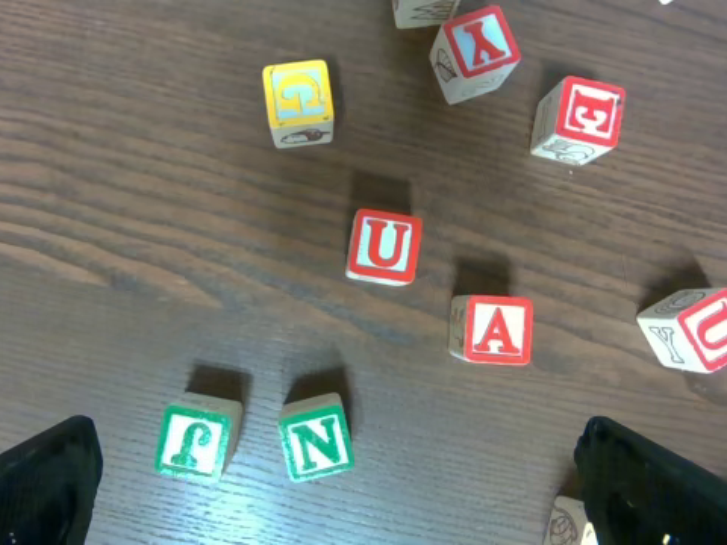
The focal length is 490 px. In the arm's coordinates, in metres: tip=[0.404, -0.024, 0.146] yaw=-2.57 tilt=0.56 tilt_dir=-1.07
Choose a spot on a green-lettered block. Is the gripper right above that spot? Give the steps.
Green-lettered block: at (315, 433)
Where the gripper would land: (317, 371)
Error right in the picture ≈ -0.001 m
Error up in the picture ≈ -0.024 m
Picture right, in the arm's axes = (cos(yaw), sin(yaw)) = (cos(-2.57), sin(-2.57)) = (-0.841, -0.541)
Picture up, in the arm's axes = (-sin(yaw), cos(yaw)) = (0.541, -0.841)
Move = error right × picture right + error up × picture up = -0.001 × (-0.841, -0.541) + (-0.024) × (0.541, -0.841) = (-0.012, 0.021) m
New position = tip + move = (0.404, -0.024) + (-0.012, 0.021) = (0.392, -0.003) m
Distance to move = √((-0.012)² + 0.021²) = 0.024 m
Lined up (within 0.02 m)? 0.024 ≥ 0.02, so no
